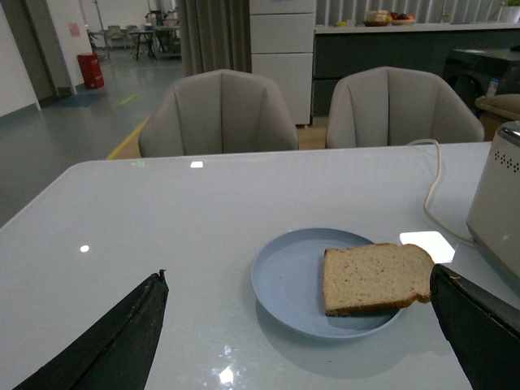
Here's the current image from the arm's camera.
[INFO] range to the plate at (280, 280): 44.4 centimetres
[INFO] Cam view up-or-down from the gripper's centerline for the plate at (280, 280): down
